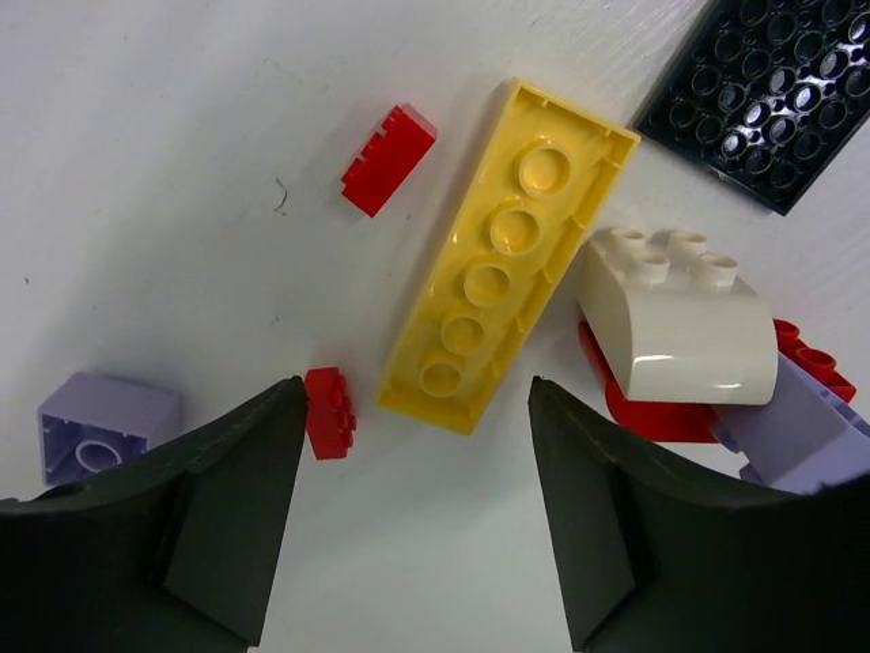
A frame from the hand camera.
After rotating the image 180 degrees, does the small red plastic brick at (328, 411) appear to the left of the whitish rounded plastic brick at (676, 320)?
no
If the picture stays fixed, which way must the frame move to put the whitish rounded plastic brick at (676, 320) in the centre, right or left?
right
